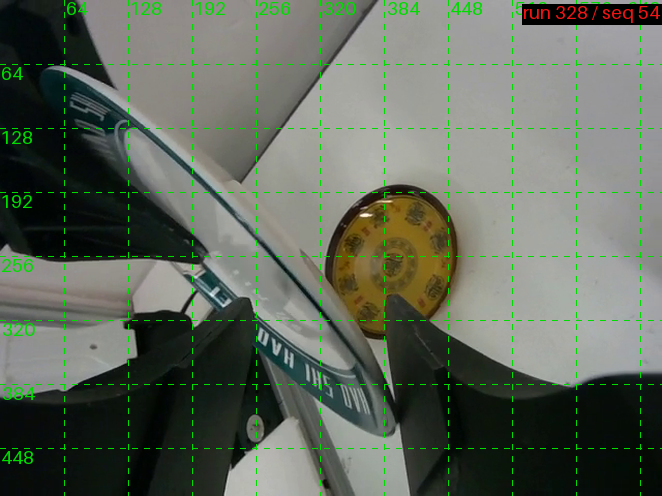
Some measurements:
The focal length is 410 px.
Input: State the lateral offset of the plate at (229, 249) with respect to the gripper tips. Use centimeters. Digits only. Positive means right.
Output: -4.7
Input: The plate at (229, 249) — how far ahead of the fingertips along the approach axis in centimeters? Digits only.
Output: 5.2
